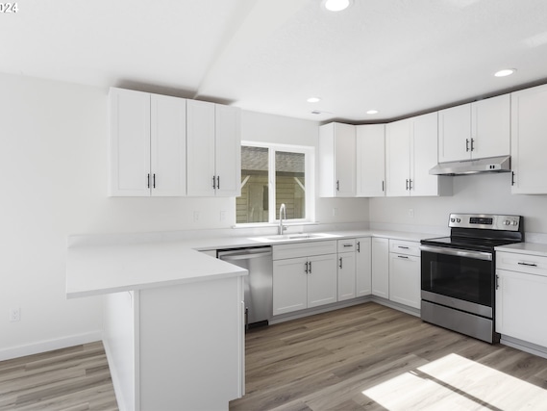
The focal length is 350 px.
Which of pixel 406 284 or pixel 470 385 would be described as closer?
pixel 470 385

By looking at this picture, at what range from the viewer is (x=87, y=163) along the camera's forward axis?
325 cm

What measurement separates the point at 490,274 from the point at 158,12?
3.28 meters

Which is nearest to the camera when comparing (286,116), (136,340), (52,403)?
(136,340)

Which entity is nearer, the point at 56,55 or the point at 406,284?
the point at 56,55

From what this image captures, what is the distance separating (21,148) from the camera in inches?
118

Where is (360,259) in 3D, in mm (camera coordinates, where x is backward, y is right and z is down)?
(-4168, 1052, 652)

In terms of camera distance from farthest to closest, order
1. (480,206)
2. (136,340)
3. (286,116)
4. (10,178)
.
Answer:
(286,116)
(480,206)
(10,178)
(136,340)

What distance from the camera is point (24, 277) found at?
3022mm

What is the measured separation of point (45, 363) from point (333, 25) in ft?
10.9

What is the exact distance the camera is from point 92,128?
3.27 meters

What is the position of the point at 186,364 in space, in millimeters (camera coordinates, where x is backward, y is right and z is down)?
(-1882, -471, 856)

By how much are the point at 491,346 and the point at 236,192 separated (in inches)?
109

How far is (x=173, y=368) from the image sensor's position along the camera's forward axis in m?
1.85

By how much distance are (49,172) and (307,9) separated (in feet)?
8.51

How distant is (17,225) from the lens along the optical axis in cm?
298

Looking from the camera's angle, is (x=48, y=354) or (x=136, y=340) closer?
(x=136, y=340)

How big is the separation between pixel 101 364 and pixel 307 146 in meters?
3.23

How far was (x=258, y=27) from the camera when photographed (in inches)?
83.8

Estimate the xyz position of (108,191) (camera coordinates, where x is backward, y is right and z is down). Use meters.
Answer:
(-3.29, -1.55, -0.14)

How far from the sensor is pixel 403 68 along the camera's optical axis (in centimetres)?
271

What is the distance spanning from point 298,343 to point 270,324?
0.54 metres

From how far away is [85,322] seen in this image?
3.25m
